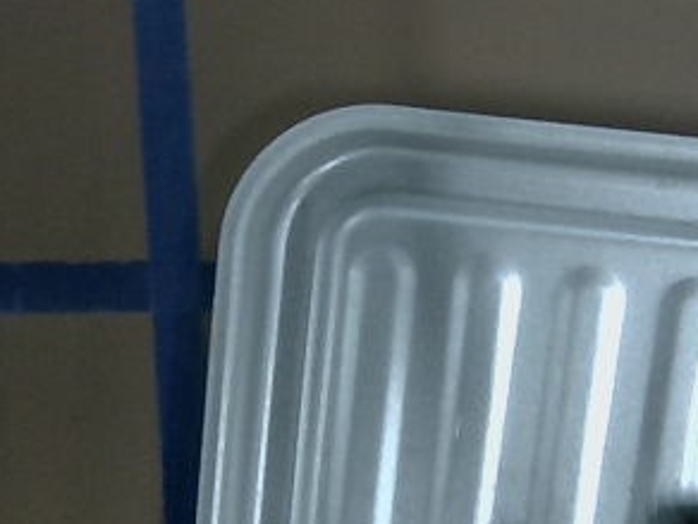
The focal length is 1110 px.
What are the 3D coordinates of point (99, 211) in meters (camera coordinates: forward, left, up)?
(0.223, 0.048, 0.010)

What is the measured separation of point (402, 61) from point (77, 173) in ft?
0.22

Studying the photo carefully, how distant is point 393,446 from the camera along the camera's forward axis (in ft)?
0.73

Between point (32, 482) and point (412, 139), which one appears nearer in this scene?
point (412, 139)

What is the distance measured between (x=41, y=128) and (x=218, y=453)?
71mm

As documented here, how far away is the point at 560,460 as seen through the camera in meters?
0.22

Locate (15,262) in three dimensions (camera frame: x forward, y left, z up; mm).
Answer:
(226, 65, 0)

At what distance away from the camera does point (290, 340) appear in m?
0.22

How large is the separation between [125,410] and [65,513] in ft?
0.08

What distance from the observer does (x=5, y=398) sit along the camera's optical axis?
230mm

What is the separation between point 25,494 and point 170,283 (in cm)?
5.4

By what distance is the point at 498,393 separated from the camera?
0.22m

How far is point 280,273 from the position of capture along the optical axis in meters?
0.22

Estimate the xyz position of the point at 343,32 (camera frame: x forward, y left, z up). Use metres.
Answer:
(0.215, 0.001, 0.044)

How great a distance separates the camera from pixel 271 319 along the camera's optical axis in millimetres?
219

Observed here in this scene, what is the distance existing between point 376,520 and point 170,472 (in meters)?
0.04

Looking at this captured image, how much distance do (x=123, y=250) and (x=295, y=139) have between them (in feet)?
0.14

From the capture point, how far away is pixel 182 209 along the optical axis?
0.22 meters

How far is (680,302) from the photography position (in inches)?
8.38
